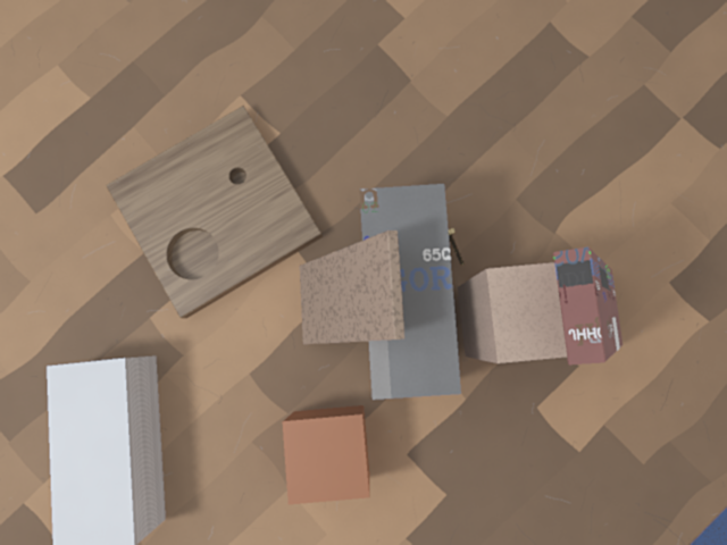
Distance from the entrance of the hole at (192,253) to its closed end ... 0.9 cm
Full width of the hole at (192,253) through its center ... 3.0 cm
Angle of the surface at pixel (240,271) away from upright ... 89°
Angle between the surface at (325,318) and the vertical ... 29°
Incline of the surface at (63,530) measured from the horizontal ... 0°
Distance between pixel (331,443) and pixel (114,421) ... 11.0 cm
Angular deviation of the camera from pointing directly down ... 7°
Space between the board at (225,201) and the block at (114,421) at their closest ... 2.8 cm
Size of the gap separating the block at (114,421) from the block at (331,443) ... 7.7 cm
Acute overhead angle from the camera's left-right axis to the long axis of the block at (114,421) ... 84°
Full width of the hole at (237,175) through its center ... 1.1 cm
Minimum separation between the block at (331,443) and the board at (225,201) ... 7.8 cm
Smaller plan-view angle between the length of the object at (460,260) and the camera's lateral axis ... 68°
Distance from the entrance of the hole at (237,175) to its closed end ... 1.0 cm
